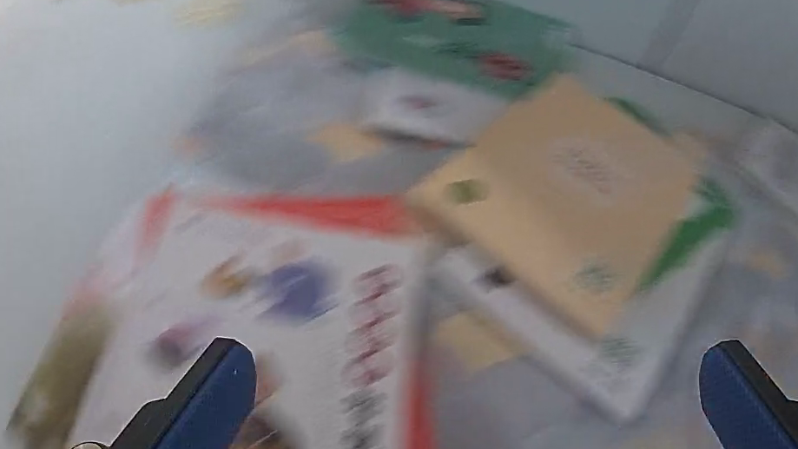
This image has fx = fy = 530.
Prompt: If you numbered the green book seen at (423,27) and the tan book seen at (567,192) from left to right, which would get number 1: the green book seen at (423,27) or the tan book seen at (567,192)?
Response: The green book

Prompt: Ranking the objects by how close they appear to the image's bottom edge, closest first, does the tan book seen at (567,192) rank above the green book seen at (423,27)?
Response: Yes

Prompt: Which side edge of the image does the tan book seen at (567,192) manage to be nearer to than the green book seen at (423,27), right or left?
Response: Right

